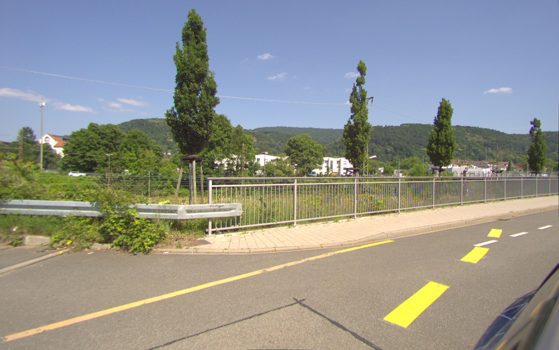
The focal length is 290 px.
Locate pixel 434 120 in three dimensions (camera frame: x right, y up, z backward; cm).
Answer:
(915, 284, -1663)

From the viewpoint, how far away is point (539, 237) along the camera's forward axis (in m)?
7.05

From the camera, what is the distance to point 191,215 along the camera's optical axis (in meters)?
6.36

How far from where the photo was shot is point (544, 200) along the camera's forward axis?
614 inches

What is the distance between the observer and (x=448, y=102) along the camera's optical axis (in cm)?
1630

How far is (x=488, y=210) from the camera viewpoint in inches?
442

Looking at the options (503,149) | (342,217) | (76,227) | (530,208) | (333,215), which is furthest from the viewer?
(503,149)

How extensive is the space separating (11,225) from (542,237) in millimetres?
11930

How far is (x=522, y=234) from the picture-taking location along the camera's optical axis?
7.37 meters

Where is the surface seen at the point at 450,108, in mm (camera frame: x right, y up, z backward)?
(9724, 3388, -16046)

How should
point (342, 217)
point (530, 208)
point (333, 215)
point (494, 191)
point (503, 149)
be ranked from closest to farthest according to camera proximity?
1. point (333, 215)
2. point (342, 217)
3. point (530, 208)
4. point (494, 191)
5. point (503, 149)

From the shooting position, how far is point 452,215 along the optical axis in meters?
9.80

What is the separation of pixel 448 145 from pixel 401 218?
920 cm

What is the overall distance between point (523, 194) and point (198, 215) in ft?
65.4

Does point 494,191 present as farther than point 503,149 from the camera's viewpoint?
No

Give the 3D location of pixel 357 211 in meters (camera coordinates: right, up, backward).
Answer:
(2.67, -1.26, -9.48)

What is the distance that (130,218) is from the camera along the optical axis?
588 centimetres

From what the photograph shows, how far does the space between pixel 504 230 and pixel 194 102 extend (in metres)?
9.18

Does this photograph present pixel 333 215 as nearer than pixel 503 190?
Yes

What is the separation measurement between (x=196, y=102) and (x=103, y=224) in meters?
4.06

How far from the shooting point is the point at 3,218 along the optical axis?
19.4 feet

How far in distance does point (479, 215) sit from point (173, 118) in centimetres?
1061

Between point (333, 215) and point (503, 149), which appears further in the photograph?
point (503, 149)
